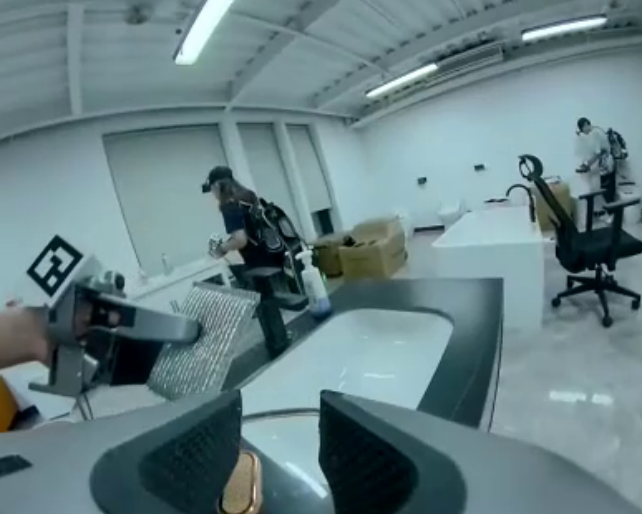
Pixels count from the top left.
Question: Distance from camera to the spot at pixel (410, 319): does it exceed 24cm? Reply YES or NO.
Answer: YES

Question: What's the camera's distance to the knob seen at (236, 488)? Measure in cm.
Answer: Its depth is about 16.2cm.

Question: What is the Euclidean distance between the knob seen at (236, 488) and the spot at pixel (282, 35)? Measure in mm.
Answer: About 3113mm.

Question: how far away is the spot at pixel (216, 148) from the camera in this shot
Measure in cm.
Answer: The depth is 303.8cm.

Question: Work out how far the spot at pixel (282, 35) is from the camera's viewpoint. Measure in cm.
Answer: It's roughly 205.7cm from the lens.

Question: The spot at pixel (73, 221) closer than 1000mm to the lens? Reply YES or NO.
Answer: NO

